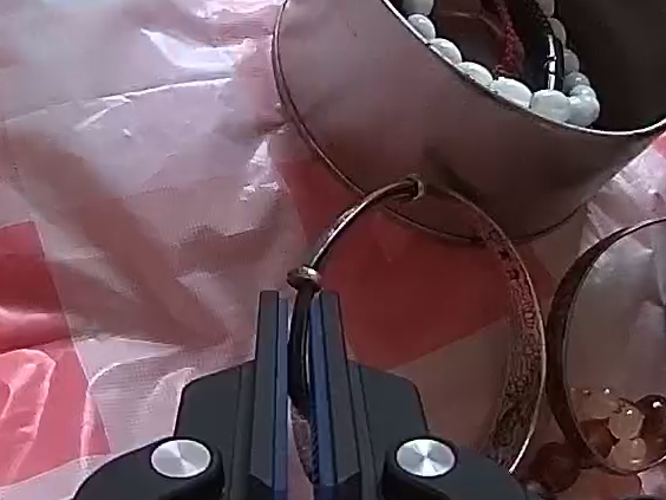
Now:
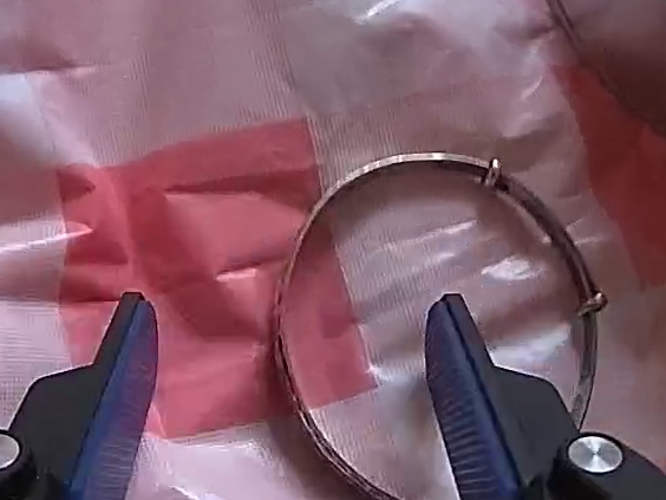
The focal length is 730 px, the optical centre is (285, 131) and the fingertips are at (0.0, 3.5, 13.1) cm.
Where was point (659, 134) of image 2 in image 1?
[395, 220]
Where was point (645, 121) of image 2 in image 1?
[379, 208]
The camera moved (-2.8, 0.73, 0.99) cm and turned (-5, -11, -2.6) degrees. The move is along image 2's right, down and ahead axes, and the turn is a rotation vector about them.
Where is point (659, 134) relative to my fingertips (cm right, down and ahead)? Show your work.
In image 1: (395, 220)
Lens distortion: too large to triangulate
Estimated depth ≈ 14.6 cm
Right of the camera ≈ 8.3 cm
Down from the camera ≈ 0.1 cm
From the fingertips = (right, down, depth) - fingertips = (8.3, 0.1, 14.6) - (0.0, 3.5, 13.1) = (8.3, -3.4, 1.5) cm
Would closing now pinch that exact spot? no
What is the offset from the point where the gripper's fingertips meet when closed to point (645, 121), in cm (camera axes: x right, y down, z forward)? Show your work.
In image 1: (379, 208)
Lens distortion: too large to triangulate
Estimated depth ≈ 14.7 cm
Right of the camera ≈ 7.9 cm
Down from the camera ≈ -0.2 cm
From the fingertips = (right, down, depth) - fingertips = (7.9, -0.2, 14.7) - (0.0, 3.5, 13.1) = (7.9, -3.7, 1.6) cm
Would closing now pinch that exact spot? no
